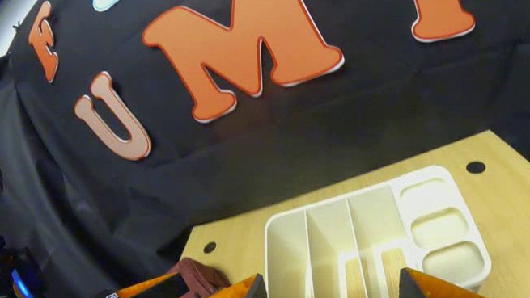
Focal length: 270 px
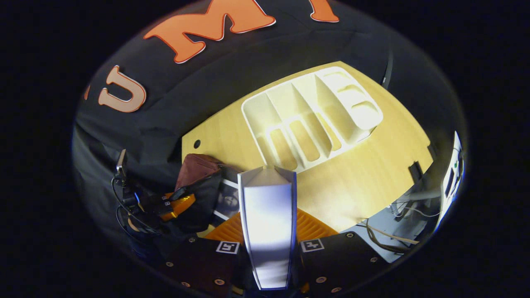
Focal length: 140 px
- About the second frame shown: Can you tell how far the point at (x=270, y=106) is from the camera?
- 38.8 cm.
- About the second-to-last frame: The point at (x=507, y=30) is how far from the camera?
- 30.6 cm.
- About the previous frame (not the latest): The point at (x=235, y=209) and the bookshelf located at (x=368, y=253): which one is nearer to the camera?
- The bookshelf located at (x=368, y=253).
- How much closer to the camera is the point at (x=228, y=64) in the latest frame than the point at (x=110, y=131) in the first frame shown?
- 30.8 cm.
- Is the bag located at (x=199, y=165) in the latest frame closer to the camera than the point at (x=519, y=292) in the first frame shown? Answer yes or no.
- No.
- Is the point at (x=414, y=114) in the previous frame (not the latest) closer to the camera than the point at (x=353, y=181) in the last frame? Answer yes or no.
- No.
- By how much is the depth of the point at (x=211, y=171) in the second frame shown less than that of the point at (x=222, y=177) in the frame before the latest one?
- 27.6 cm.
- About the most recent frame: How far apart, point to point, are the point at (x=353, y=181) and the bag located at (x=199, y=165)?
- 53.5 cm.
